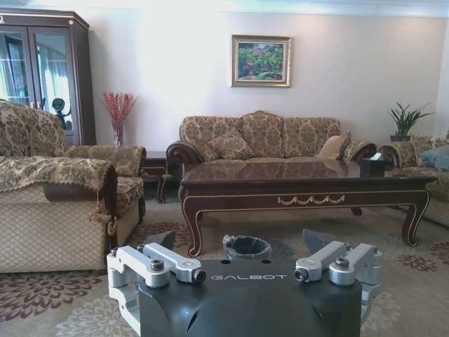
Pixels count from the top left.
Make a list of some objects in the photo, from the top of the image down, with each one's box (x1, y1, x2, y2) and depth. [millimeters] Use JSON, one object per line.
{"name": "wooden glass cabinet", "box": [0, 8, 96, 145], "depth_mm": 3088}
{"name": "framed painting", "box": [232, 35, 292, 87], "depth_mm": 3643}
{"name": "floral sofa", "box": [0, 100, 146, 272], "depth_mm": 1445}
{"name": "floral cushion", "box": [0, 100, 34, 157], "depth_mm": 1679}
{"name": "green potted plant", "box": [390, 102, 434, 142], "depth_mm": 3663}
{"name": "floral cushion", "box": [240, 110, 284, 158], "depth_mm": 3496}
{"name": "floral cushion", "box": [30, 110, 67, 157], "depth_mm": 1970}
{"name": "floral sofa", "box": [167, 111, 377, 166], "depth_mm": 3501}
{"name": "floral cushion", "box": [283, 117, 341, 158], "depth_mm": 3507}
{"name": "floral cushion", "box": [209, 131, 255, 160], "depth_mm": 3242}
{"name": "floral sofa", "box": [380, 135, 449, 226], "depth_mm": 2668}
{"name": "floral cushion", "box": [66, 145, 145, 176], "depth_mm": 2242}
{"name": "wooden side table", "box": [142, 151, 172, 204], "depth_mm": 2918}
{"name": "floral cushion", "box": [0, 157, 112, 192], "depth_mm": 1291}
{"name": "dark tissue box", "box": [360, 159, 386, 178], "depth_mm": 2014}
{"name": "floral cushion", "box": [116, 177, 144, 217], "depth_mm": 1825}
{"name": "floral rug", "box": [0, 197, 449, 337], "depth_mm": 1336}
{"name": "black trash can", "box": [222, 234, 272, 260], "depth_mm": 1451}

